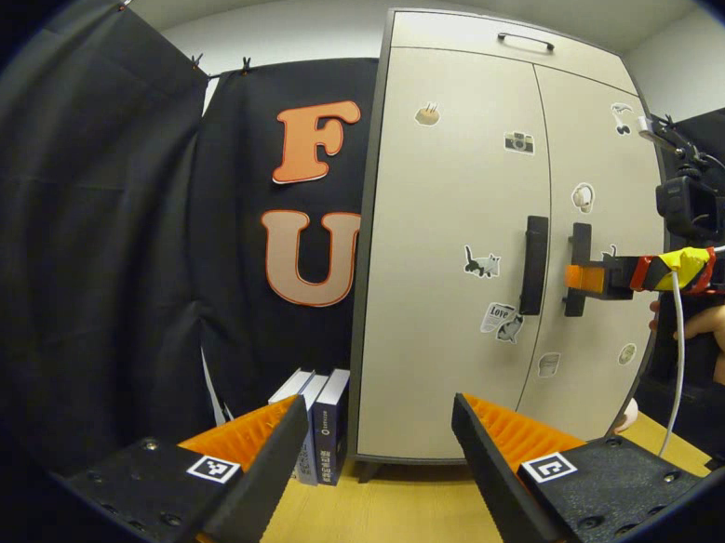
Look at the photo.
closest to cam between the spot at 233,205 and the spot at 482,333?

The spot at 482,333.

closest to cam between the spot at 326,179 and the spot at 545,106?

The spot at 545,106.

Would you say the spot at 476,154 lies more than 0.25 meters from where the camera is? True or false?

True.

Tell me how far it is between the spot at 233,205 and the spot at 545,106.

Approx. 0.887 meters.

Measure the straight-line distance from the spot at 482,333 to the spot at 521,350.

Approx. 0.074 meters.

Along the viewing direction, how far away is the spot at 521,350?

Approx. 0.385 meters.

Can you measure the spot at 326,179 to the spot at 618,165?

Approx. 0.745 meters.

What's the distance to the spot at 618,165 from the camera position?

Approx. 0.321 meters.

